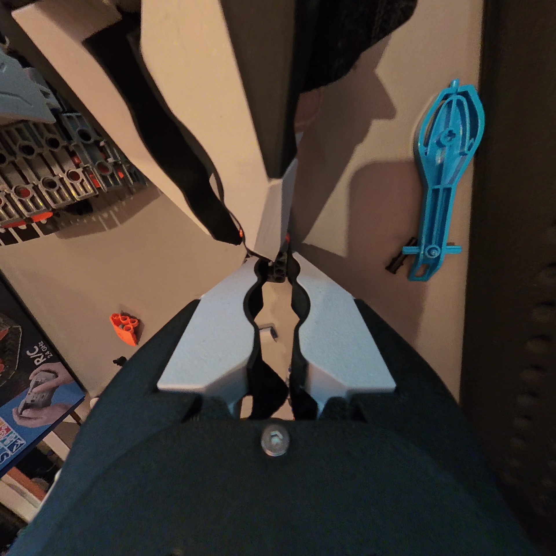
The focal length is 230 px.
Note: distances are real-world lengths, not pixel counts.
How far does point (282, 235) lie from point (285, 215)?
1.4 cm

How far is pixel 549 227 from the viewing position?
105mm

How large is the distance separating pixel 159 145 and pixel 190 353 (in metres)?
0.073

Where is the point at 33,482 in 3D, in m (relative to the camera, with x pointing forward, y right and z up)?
(1.232, -1.293, -1.079)

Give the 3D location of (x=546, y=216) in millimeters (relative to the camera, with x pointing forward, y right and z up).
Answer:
(104, 119, 27)

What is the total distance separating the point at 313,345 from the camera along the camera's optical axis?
0.246 feet

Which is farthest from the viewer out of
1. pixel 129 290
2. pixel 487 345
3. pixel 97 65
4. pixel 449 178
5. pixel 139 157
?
pixel 129 290

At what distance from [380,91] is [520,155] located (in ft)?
0.220

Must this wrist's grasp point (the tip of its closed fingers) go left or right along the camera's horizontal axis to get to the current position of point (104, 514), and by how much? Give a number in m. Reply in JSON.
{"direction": "left", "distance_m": 0.030}

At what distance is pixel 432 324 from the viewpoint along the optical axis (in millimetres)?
160

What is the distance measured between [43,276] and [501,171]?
362 mm

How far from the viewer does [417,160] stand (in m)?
0.119

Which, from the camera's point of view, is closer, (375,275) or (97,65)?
(97,65)

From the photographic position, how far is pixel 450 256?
139 mm

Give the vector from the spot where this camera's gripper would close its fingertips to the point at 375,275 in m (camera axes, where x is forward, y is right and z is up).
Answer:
(0.003, 0.064, -0.014)

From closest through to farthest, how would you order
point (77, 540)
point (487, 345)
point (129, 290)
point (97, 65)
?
point (77, 540)
point (97, 65)
point (487, 345)
point (129, 290)

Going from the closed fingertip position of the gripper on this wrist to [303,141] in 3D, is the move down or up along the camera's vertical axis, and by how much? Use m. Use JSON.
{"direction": "up", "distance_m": 0.061}

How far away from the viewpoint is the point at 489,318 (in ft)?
0.444

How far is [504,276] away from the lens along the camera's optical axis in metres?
0.122

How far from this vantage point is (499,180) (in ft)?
0.352

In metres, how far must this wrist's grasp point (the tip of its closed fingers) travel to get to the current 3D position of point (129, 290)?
0.153

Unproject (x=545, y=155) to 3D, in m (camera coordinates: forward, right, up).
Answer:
(0.095, 0.109, 0.050)

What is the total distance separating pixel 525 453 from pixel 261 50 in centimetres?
26.9

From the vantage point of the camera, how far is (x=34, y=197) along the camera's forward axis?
11.9 centimetres

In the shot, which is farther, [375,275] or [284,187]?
[375,275]

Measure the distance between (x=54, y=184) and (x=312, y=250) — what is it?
0.148 m
